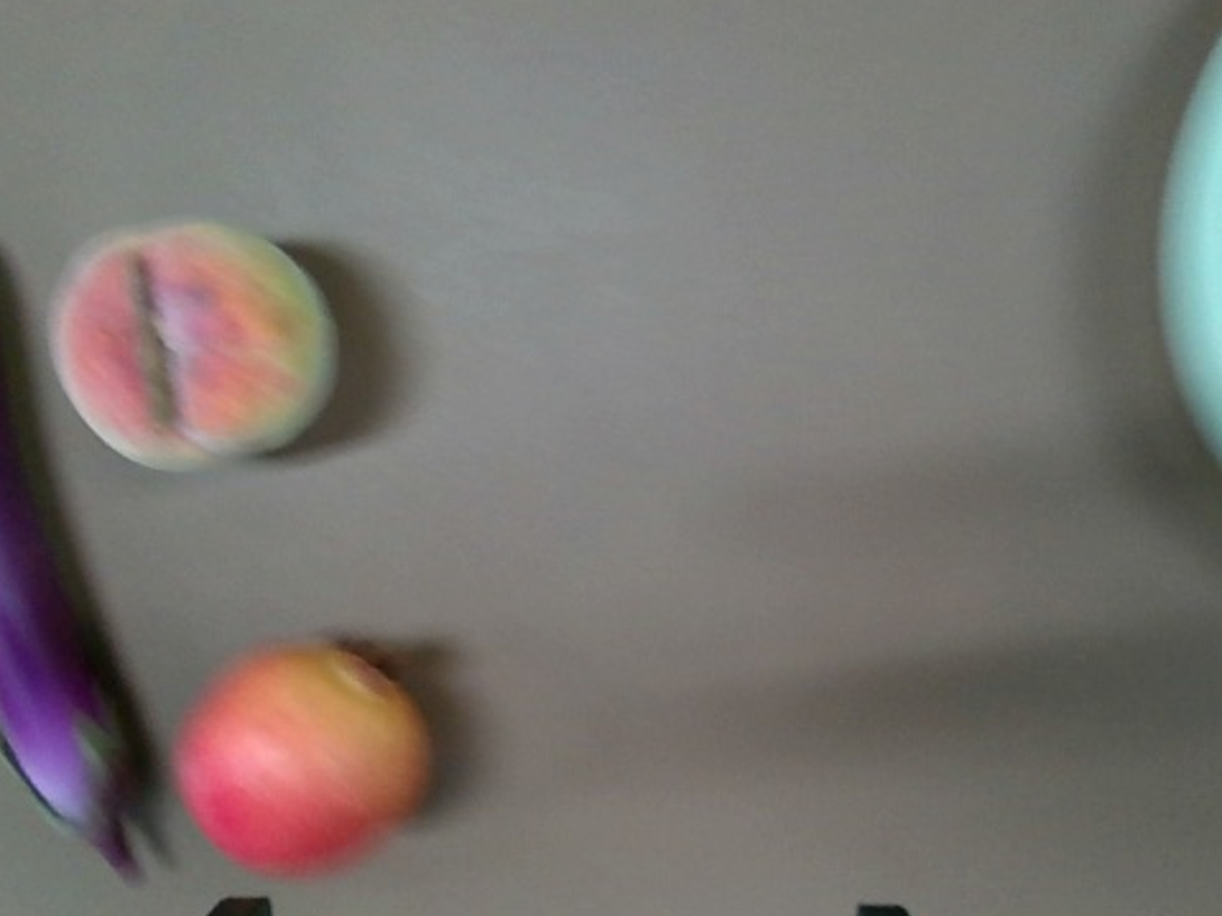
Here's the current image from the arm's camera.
Input: The peach at (x=192, y=345) width? (in mm)
Output: roughly 83 mm
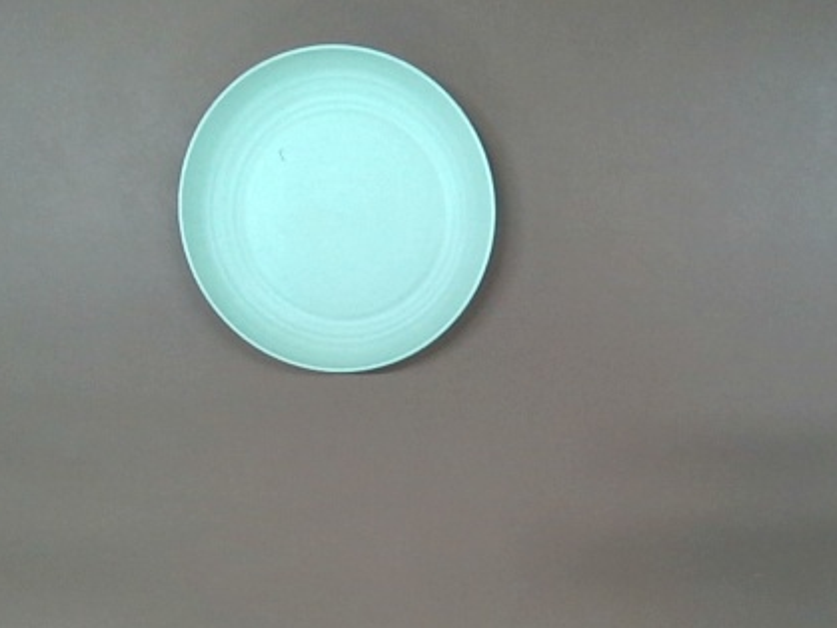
Input: The green plate at (x=338, y=191) width? (in mm)
Output: roughly 226 mm
